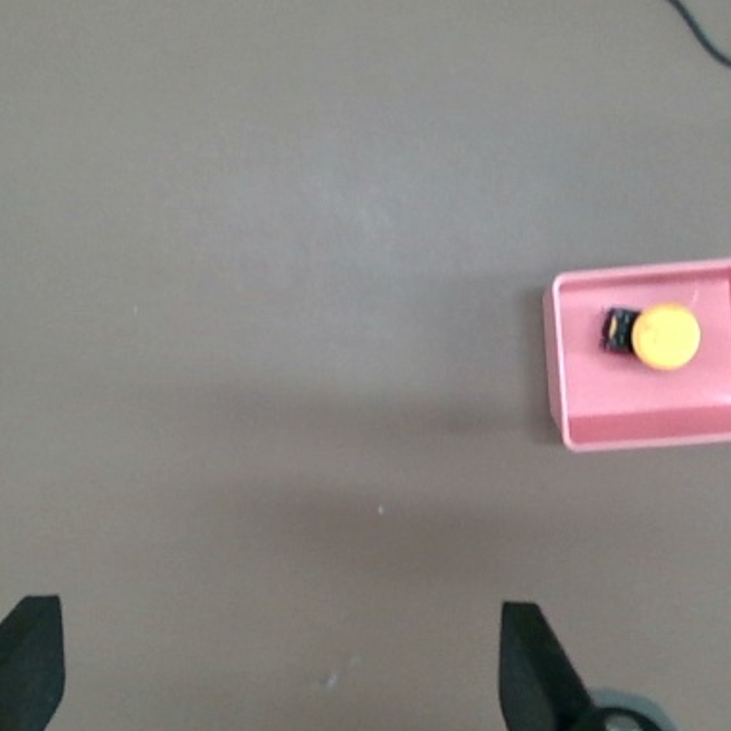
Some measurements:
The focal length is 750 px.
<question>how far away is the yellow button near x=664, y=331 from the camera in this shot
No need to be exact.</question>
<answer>It's about 44 centimeters away.</answer>
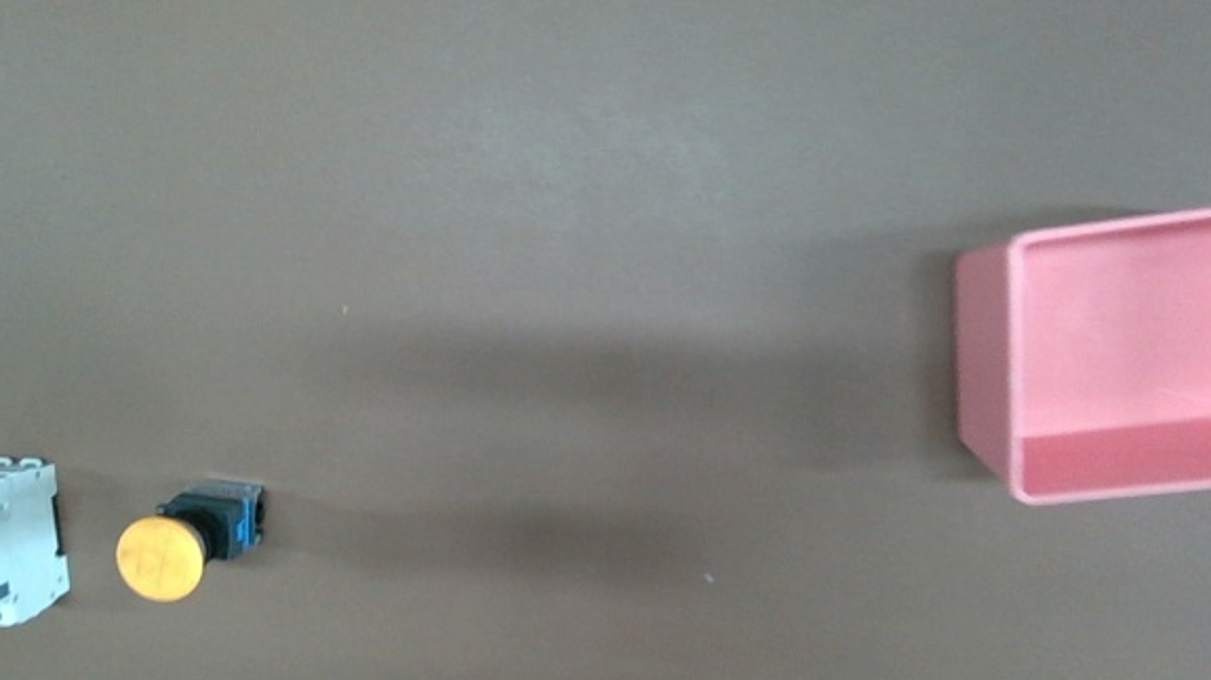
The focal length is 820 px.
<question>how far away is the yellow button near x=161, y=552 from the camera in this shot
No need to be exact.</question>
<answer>It's about 36 centimeters away.</answer>
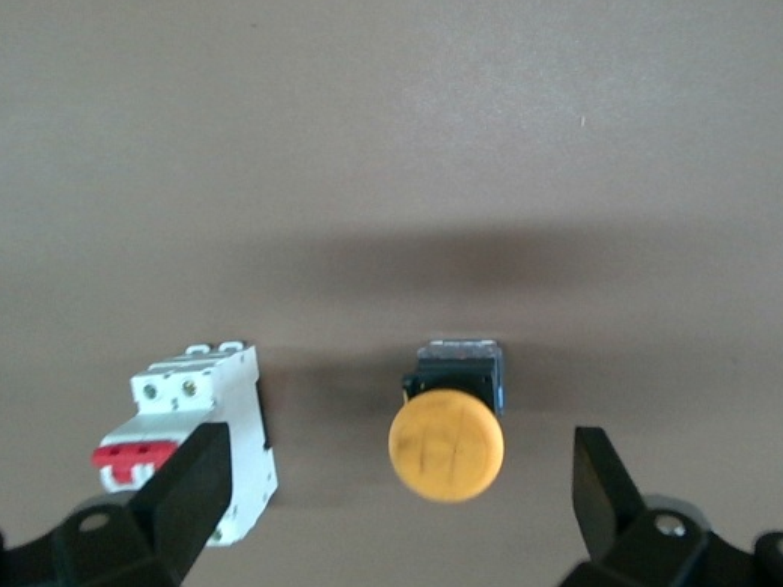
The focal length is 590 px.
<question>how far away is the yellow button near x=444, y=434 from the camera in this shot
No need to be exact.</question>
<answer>It's about 19 centimeters away.</answer>
